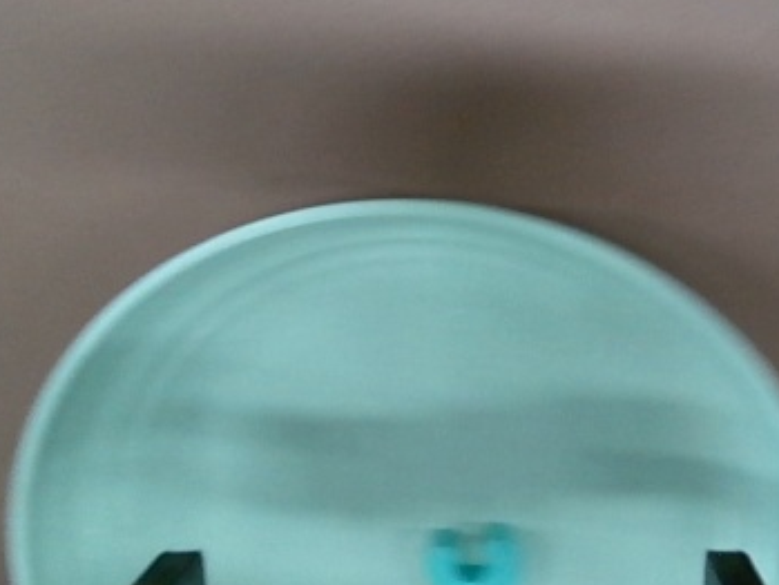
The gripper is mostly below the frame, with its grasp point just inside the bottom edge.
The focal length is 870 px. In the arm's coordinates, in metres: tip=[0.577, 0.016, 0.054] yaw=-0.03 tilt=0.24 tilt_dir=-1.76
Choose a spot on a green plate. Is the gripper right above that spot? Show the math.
Green plate: pixel (451, 440)
Spot straight below the gripper: (478, 423)
Gap right in the image ≈ -0.007 m
Gap up in the image ≈ -0.005 m
Image right, in the arm's axes = (cos(yaw), sin(yaw)) = (cos(-0.03), sin(-0.03)) = (1.000, -0.030)
Image up, in the arm's axes = (-sin(yaw), cos(yaw)) = (0.030, 1.000)
Move = gap right * image right + gap up * image up = -0.007 * (1.000, -0.030) + (-0.005) * (0.030, 1.000) = (-0.007, -0.005) m
Target = tip + move = (0.577, 0.016) + (-0.007, -0.005) = (0.570, 0.011) m
Distance to move = sqrt((-0.007)^2 + (-0.005)^2) = 0.009 m
Lined up (within 0.02 m)? 0.009 < 0.02, so yes
